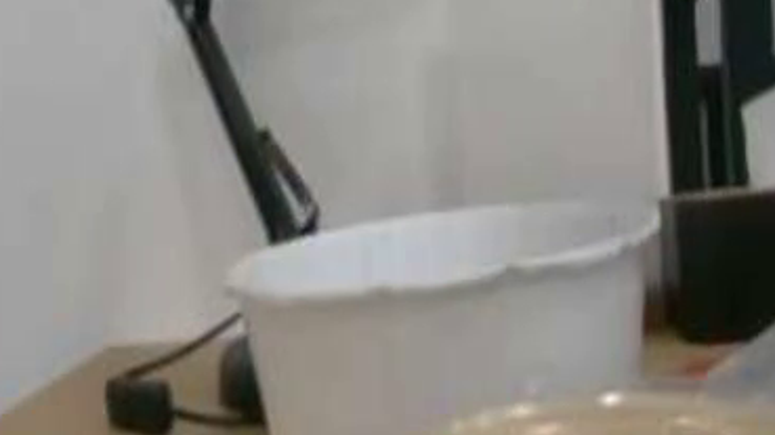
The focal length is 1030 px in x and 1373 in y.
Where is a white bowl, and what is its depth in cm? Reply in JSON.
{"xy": [406, 324], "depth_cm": 44.0}
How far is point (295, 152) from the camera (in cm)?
86.8
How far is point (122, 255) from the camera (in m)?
0.916
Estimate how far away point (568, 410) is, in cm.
35.5
